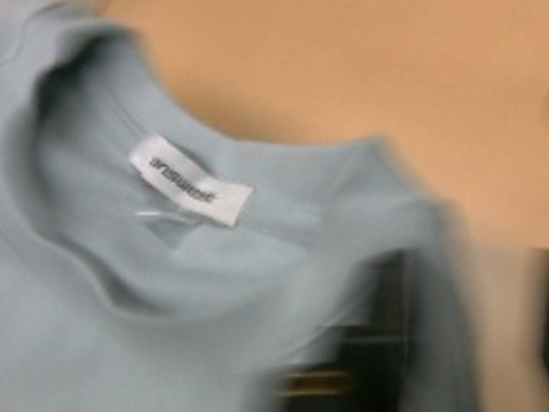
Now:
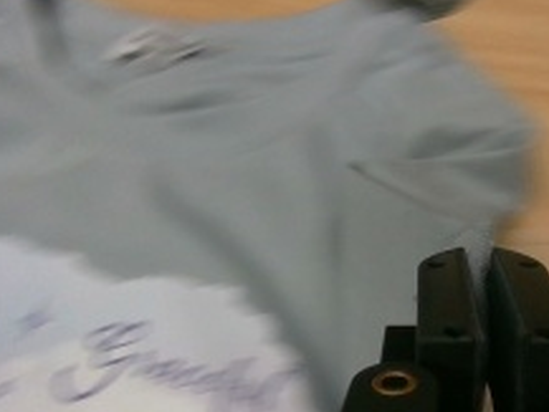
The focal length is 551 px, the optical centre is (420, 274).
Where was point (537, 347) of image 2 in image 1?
on the gripper
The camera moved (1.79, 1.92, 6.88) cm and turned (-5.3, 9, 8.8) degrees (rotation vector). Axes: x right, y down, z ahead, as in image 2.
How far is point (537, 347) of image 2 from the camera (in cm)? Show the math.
Match in image 1: it moves with the camera, so can't triangulate
Depth ≈ 7.8 cm
